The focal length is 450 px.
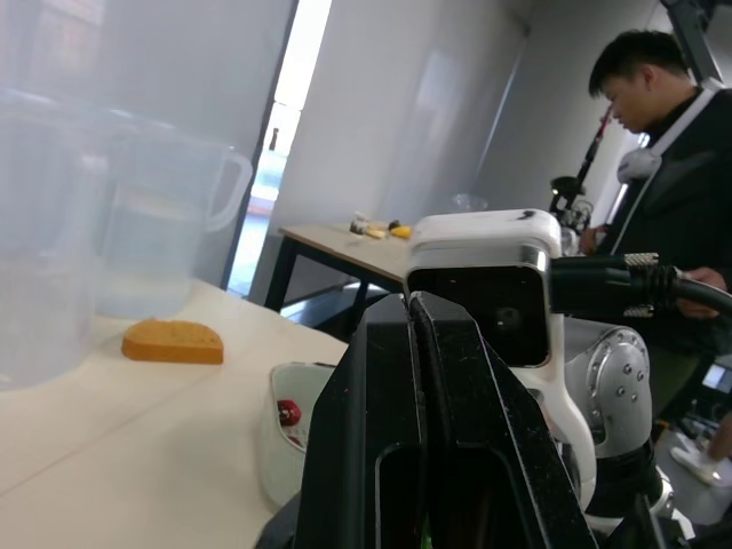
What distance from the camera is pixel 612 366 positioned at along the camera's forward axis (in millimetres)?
241

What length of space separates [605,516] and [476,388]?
0.27 m

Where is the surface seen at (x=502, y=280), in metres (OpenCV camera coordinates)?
(0.039, 0.002, 0.129)

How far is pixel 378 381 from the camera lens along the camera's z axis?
0.06m

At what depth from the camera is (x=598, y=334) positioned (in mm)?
246

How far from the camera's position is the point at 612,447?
25.1 centimetres

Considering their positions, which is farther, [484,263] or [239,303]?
[239,303]

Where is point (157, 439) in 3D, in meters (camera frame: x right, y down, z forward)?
(-0.192, 0.153, 0.413)

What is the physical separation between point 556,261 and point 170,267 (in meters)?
0.59

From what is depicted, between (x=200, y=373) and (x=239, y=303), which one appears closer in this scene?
(x=200, y=373)

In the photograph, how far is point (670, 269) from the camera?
5.24 inches

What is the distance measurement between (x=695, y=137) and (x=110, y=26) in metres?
1.17

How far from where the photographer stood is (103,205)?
408 mm

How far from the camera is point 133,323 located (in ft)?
1.95

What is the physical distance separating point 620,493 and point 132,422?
406mm

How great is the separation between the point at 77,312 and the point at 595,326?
457 mm

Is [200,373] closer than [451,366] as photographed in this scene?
No

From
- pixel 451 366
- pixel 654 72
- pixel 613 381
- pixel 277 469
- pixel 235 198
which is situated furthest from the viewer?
pixel 654 72

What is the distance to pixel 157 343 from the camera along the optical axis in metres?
0.53

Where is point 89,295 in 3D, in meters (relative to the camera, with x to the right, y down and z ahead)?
(-0.279, 0.022, 0.452)

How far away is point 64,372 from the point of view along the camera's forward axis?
0.46m

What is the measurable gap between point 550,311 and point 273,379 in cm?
34.0

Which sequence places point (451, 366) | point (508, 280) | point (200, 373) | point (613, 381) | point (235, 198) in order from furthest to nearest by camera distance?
point (235, 198)
point (200, 373)
point (613, 381)
point (508, 280)
point (451, 366)
